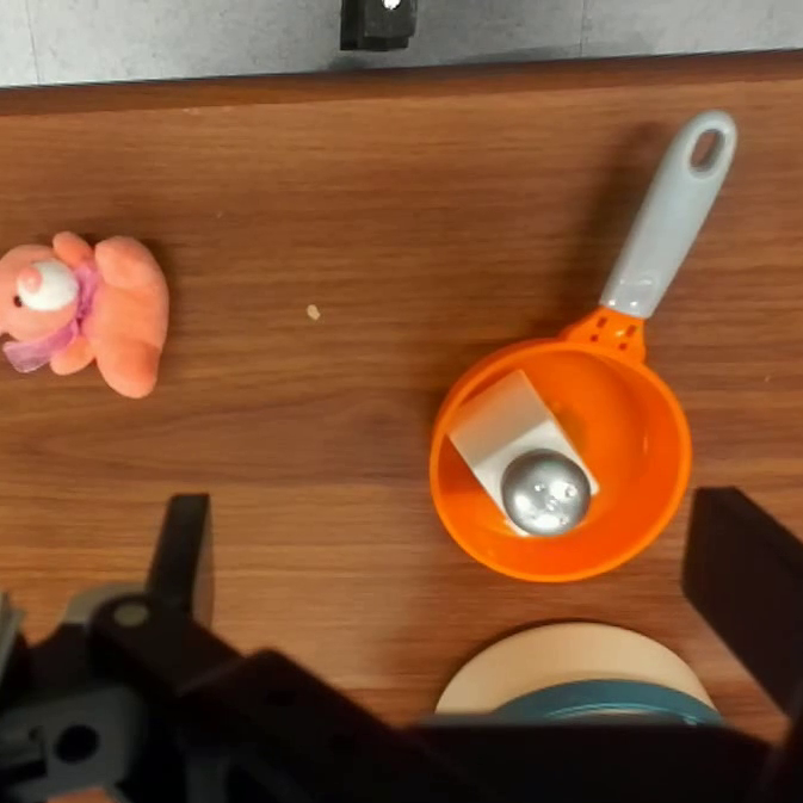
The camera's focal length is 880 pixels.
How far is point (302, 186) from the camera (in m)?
0.29
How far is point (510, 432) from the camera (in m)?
0.26
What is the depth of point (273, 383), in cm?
32.4
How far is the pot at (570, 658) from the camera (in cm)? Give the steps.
Actual span ≈ 9.6 cm
Opposite edges: (459, 671), (696, 674)
Span in the image = √((696 − 459)² + (674 − 671)²) = 237 px
Distance = focal length × actual span ÷ span in the image = 880 × 9.6 ÷ 237 = 35.6 cm
